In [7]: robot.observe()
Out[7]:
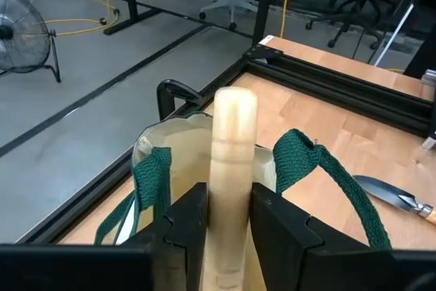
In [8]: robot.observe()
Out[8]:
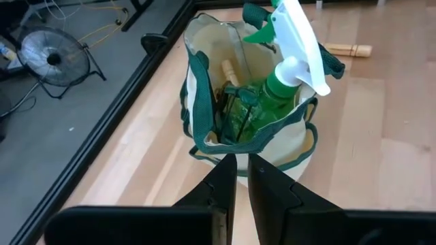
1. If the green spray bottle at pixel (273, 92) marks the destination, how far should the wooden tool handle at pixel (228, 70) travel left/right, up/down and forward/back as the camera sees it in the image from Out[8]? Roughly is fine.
right: 4 centimetres, down: 5 centimetres, back: 12 centimetres
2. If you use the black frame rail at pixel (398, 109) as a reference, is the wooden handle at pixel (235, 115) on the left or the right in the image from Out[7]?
left
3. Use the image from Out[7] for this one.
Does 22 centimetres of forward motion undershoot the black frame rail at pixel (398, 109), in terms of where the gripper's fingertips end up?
yep
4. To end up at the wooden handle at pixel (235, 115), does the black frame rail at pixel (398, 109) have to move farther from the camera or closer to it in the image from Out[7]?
closer
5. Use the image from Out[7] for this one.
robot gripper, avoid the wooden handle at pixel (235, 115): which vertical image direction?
down
